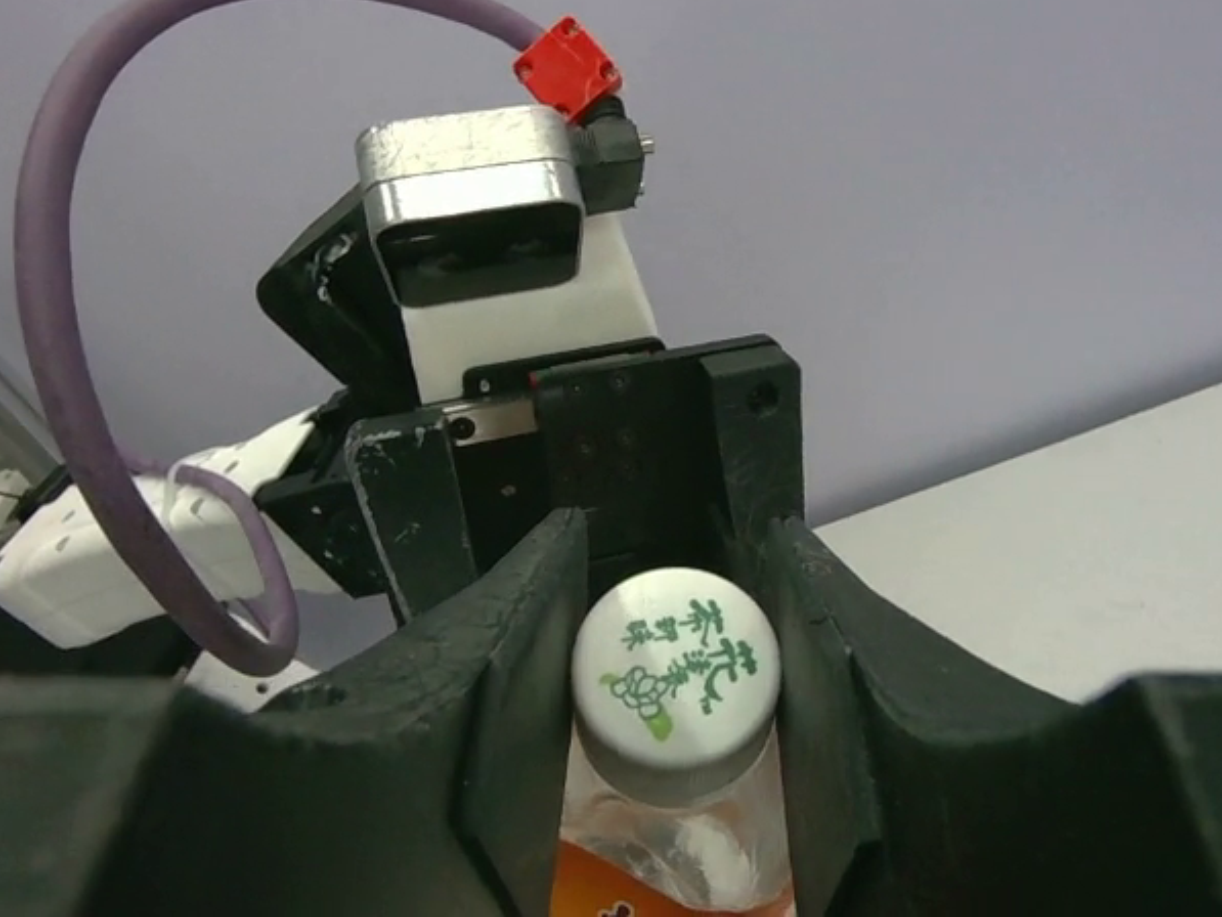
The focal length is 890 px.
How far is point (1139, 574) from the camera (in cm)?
70.8
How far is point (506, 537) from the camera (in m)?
0.203
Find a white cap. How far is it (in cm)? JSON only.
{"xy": [678, 645], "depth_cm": 12.0}
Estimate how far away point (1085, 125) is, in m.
0.663
